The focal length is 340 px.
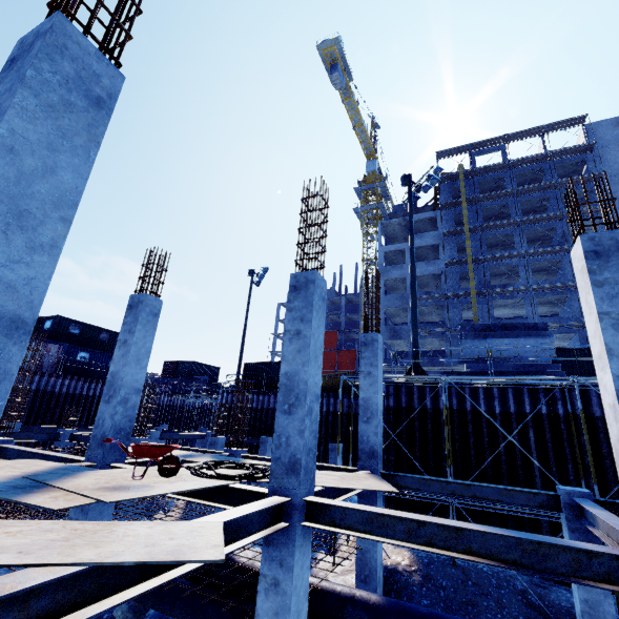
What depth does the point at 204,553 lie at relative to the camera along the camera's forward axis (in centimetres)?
311

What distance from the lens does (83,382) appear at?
26.6 m

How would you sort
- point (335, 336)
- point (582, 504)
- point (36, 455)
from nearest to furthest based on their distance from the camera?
point (582, 504) → point (36, 455) → point (335, 336)

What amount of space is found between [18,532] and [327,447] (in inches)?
852

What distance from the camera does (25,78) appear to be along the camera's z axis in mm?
2438

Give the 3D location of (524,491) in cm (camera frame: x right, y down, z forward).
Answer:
(534, 449, 833)

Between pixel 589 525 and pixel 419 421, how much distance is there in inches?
283

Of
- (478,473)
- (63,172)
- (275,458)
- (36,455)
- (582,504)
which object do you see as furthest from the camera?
(478,473)

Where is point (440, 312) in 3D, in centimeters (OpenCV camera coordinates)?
(1683, 39, 4255)

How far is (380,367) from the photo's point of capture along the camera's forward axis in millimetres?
11081

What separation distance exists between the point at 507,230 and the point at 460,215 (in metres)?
6.47

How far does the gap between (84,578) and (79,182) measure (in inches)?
128

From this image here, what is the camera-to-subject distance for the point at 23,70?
2.50 m

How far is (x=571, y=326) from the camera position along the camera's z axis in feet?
105

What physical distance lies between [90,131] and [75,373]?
31646 millimetres

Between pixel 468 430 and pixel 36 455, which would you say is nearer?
pixel 36 455

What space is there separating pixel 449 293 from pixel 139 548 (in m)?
37.9

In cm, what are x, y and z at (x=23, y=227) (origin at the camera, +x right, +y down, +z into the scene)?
(-199, -57, 238)

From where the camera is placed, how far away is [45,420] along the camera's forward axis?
24081mm

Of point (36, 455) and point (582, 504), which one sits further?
point (36, 455)

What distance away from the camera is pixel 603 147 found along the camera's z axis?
36.2 metres

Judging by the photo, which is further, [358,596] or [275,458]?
[358,596]

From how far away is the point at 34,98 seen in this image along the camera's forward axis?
2.48m
